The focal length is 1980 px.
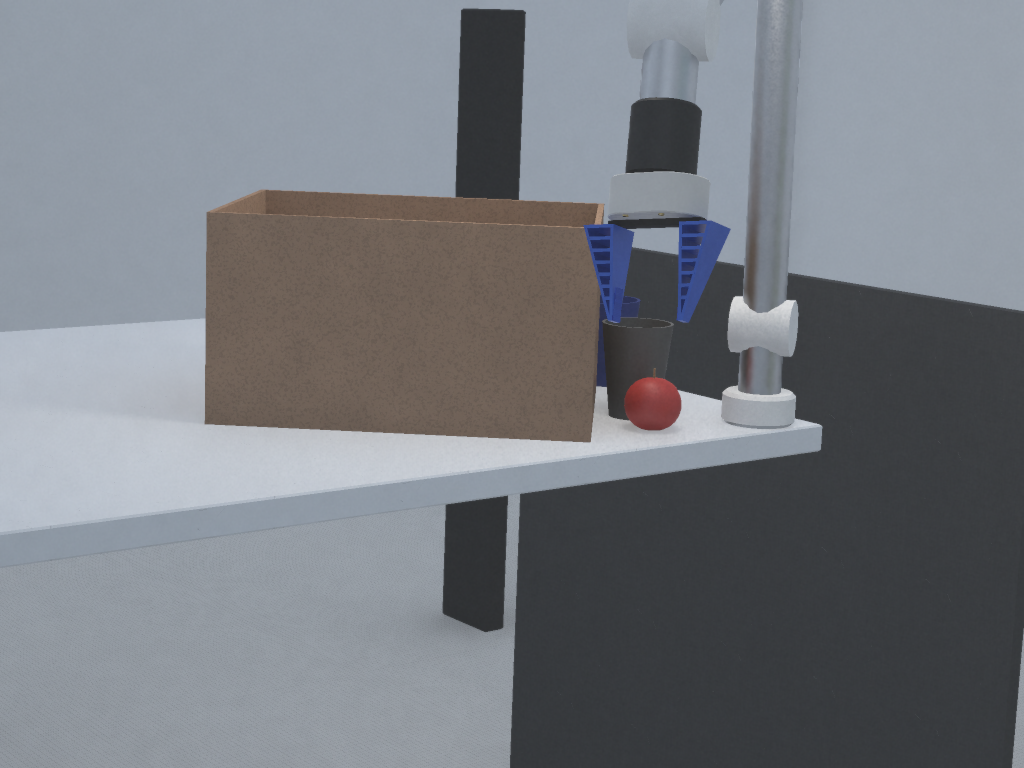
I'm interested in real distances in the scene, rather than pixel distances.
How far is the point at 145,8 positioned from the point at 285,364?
344.9 centimetres

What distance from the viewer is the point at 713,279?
9.174ft

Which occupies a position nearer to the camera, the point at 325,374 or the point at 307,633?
the point at 325,374

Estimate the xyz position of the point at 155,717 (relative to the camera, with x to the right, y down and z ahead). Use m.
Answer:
(-0.687, 0.642, 3.810)

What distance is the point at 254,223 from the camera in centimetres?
201.0

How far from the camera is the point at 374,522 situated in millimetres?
5367

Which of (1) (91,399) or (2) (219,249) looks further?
(1) (91,399)

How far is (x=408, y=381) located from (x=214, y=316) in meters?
0.210

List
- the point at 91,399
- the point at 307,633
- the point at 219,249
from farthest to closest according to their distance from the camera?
1. the point at 307,633
2. the point at 91,399
3. the point at 219,249

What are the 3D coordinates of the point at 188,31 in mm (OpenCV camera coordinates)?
(-871, -949, 5323)

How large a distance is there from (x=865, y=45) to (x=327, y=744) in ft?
10.477

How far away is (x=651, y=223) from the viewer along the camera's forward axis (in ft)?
5.348

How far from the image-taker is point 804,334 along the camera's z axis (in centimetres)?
266.4

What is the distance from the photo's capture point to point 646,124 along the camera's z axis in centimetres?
161.7

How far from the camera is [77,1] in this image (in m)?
5.167

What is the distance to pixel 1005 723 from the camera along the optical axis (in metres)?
2.445

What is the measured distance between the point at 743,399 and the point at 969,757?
0.670 m

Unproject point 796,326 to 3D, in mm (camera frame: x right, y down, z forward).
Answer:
(310, -63, 2158)

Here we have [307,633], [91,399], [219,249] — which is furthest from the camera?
[307,633]

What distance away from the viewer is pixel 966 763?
250.0cm

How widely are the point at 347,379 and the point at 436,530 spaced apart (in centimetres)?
329.8

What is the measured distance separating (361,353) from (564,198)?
3.990 m

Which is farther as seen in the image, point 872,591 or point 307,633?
point 307,633
